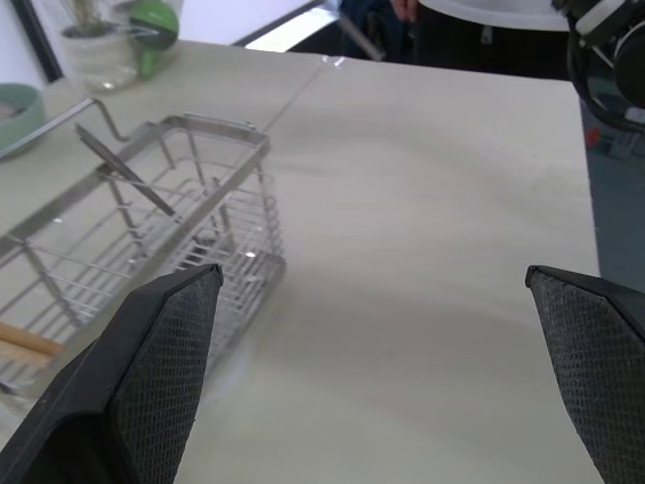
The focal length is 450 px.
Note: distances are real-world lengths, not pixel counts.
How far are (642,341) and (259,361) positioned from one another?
11.38 inches

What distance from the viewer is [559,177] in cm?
47.9

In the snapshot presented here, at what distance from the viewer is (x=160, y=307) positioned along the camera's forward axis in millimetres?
74

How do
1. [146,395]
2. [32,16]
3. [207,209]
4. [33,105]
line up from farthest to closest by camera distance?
[32,16] > [33,105] > [207,209] > [146,395]

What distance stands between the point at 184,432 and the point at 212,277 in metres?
0.032

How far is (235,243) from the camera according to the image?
0.333 metres

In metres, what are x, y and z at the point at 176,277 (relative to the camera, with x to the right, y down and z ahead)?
(-0.029, 0.007, 0.090)

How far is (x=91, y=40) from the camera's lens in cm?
63.7

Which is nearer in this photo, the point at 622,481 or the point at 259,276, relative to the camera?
the point at 622,481

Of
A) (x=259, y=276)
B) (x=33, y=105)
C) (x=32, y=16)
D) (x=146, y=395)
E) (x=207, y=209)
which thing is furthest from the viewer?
(x=32, y=16)

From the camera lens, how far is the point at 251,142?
301 mm

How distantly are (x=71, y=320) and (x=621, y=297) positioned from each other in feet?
1.027

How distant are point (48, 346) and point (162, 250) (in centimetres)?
8.3

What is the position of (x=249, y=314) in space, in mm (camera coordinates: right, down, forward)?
(-58, 57, 359)

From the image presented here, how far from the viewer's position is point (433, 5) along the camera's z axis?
85.5 cm

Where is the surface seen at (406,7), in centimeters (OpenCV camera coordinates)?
(17.2, -47.8, 91.3)

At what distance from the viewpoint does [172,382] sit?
7.4cm

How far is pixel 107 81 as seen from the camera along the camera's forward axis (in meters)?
0.675

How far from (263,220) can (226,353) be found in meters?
0.102

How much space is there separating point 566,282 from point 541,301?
12 millimetres

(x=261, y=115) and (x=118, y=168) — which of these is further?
(x=261, y=115)

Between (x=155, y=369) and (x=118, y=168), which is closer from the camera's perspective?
(x=155, y=369)

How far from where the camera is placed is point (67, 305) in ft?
0.951
